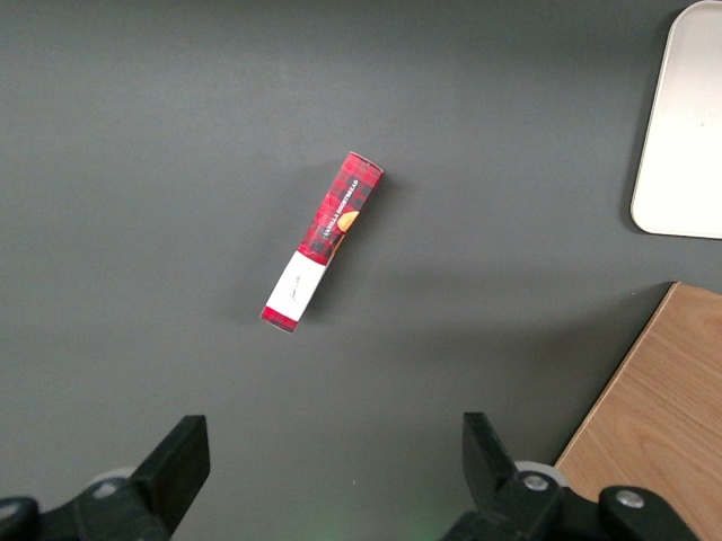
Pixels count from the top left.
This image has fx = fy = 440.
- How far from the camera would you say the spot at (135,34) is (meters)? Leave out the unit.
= 0.485
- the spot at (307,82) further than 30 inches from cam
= no
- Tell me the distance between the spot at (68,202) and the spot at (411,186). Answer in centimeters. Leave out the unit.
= 42.1
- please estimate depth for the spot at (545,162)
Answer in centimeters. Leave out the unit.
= 52.3
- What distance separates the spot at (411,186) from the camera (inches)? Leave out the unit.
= 20.9
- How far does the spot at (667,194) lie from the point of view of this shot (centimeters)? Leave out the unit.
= 53.3
